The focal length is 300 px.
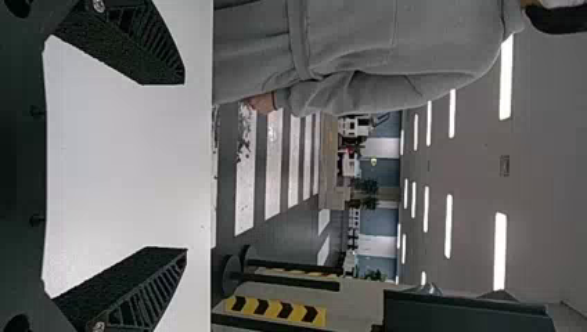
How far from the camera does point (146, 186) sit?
1.477 feet

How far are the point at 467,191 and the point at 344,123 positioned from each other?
459.6cm

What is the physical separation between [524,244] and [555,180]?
0.84 m

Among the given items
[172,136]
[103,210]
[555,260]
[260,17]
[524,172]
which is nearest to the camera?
[103,210]

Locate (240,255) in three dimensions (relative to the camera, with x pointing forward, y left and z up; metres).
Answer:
(2.620, 0.505, -0.791)

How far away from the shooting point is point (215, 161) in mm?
2145

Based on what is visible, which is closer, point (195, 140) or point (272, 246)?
point (195, 140)

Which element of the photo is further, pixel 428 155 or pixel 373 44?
pixel 428 155

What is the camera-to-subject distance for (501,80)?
3714 mm

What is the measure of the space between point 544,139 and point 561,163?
0.36 m

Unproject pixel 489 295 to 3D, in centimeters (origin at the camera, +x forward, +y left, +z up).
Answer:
(153.7, -98.6, -67.5)

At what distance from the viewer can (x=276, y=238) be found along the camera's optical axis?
364.7 cm

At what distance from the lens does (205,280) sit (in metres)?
0.62

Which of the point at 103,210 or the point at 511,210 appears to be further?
the point at 511,210

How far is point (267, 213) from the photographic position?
10.810 feet

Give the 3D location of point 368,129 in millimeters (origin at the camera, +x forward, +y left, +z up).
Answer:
(9987, -2347, 1176)

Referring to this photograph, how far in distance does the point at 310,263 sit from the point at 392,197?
29.748 feet

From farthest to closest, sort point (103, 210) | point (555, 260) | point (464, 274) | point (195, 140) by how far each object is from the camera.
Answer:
point (464, 274) → point (555, 260) → point (195, 140) → point (103, 210)

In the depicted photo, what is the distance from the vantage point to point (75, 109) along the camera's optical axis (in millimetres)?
338

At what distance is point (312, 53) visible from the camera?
0.73m

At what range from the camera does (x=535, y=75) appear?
3.02m

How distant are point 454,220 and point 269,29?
19.139 ft

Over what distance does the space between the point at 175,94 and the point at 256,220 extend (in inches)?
101.51
